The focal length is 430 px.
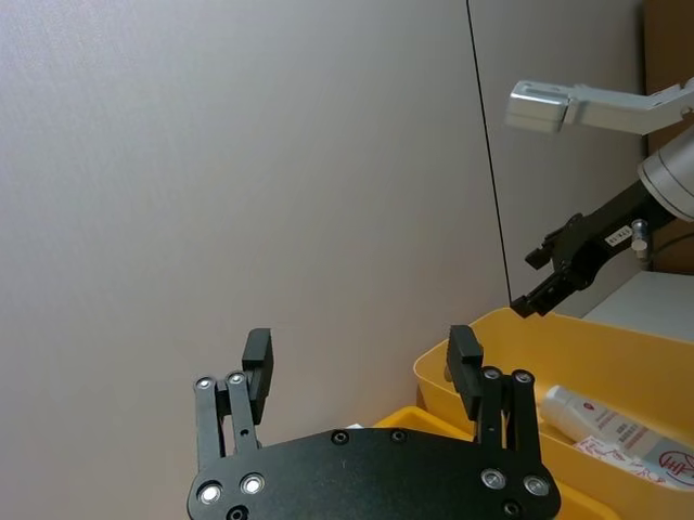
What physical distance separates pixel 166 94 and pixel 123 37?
49mm

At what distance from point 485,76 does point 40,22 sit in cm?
47.9

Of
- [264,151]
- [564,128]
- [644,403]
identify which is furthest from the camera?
[564,128]

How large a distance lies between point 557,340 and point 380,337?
0.804 feet

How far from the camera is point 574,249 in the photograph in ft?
1.169

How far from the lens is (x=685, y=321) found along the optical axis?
68.3 centimetres

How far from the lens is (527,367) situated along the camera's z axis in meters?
0.604

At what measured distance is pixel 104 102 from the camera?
32.1 cm

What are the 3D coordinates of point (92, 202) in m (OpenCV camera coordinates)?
(-0.193, -0.046, 0.323)

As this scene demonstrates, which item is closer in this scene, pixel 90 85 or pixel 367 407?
pixel 90 85

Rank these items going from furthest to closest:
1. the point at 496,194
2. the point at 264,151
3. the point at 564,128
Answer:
1. the point at 564,128
2. the point at 496,194
3. the point at 264,151

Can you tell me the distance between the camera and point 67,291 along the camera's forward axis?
0.320 meters

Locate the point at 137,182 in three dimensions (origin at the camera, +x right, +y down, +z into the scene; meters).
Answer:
(-0.167, -0.064, 0.339)

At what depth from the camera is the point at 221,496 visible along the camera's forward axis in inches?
4.66

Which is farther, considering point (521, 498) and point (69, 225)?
point (69, 225)

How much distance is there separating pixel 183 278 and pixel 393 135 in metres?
0.273

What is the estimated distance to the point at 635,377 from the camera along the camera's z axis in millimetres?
484

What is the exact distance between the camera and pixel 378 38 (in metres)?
0.456

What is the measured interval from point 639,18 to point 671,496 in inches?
32.80

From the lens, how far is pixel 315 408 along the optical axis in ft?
1.503

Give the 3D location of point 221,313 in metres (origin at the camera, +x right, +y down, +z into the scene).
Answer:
(-0.114, 0.047, 0.390)

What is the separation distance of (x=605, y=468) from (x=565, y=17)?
0.632m

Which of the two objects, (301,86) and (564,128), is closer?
(301,86)
